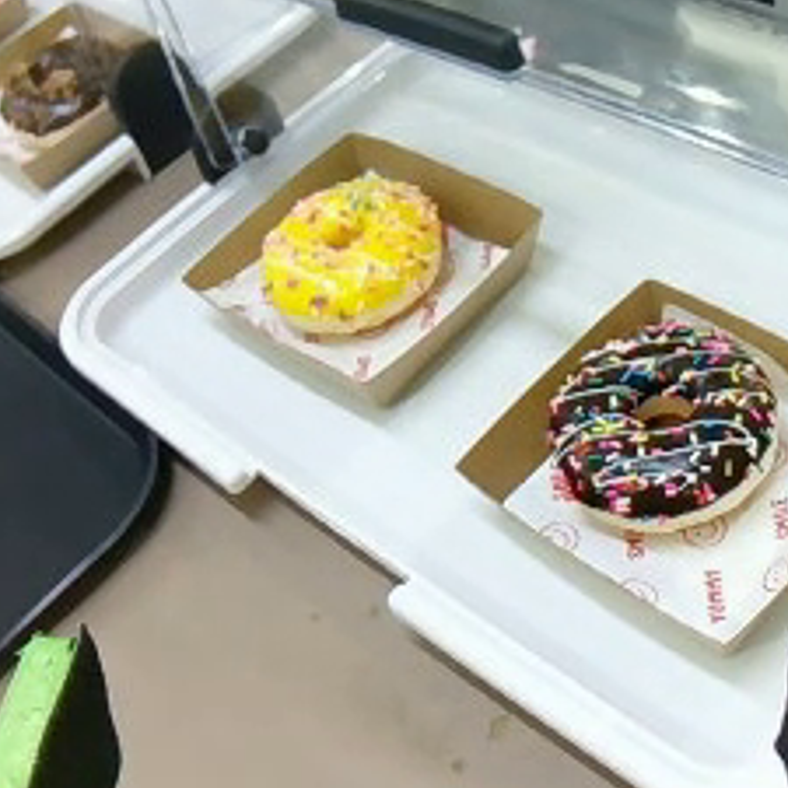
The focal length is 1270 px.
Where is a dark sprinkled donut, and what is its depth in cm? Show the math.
Location: (660, 422)
Edges: (557, 469), (767, 382)
Apparent size = √((767 - 557)² + (469 - 382)²) = 227 px
Actual size ≈ 9.2 cm
Distance = focal length · actual size / apparent size = 1270 · 9.2 / 227 = 51.5 cm
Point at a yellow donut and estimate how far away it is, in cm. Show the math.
Location: (351, 257)
Edges: (264, 287), (441, 228)
Apparent size = √((441 - 264)² + (287 - 228)²) = 187 px
Actual size ≈ 9.2 cm
Distance = focal length · actual size / apparent size = 1270 · 9.2 / 187 = 62.5 cm
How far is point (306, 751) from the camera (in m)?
0.472
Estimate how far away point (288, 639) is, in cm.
51.2
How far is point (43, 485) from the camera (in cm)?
59.5
